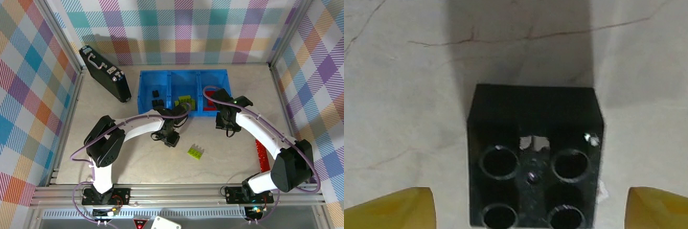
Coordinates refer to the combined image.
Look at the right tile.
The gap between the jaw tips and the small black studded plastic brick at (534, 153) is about 13 mm.
